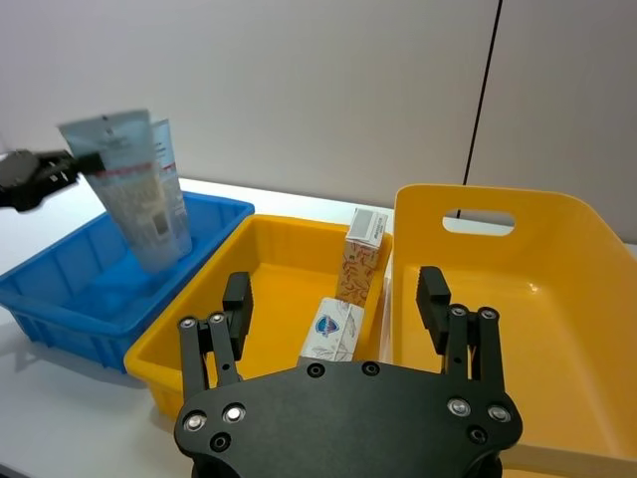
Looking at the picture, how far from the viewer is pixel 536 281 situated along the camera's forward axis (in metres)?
0.445

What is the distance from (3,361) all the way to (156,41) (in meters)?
0.474

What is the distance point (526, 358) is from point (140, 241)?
0.414 meters

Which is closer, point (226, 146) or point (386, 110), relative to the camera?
point (386, 110)

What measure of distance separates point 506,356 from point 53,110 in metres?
0.861

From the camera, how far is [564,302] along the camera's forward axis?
40.5cm

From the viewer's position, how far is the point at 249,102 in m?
0.596

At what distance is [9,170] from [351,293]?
1.064 feet

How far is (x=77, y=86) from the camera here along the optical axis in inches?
27.08

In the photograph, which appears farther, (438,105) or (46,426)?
(438,105)

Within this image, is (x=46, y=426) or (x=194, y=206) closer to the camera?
(x=46, y=426)

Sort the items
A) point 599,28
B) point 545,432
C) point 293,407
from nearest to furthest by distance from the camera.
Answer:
point 293,407, point 545,432, point 599,28

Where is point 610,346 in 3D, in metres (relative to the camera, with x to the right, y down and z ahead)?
(0.247, 0.092, 0.329)

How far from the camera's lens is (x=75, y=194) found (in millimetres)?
688

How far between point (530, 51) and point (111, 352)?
54.1cm

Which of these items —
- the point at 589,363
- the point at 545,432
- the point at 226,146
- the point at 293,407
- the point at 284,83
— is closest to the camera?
the point at 293,407

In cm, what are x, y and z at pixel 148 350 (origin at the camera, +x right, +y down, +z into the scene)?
(-13.9, 9.1, 31.5)

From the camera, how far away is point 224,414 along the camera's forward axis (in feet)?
0.360

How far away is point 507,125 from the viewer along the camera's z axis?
1.612ft

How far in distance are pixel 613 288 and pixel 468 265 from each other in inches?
6.08

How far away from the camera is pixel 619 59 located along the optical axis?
0.415 metres

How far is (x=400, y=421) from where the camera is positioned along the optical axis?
0.338 ft

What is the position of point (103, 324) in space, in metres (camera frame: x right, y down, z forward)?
(-0.190, 0.076, 0.339)
